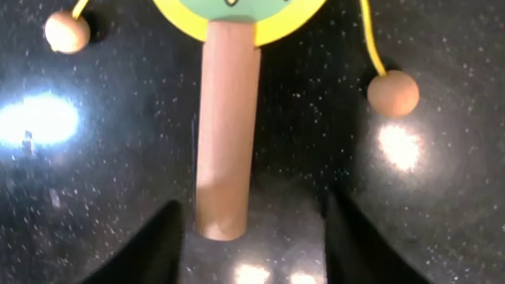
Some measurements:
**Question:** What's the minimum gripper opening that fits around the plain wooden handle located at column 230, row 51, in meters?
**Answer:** 0.014 m.

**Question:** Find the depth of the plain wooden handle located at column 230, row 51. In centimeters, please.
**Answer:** 7.8 cm.

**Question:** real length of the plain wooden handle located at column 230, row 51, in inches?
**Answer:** 2.2 in.

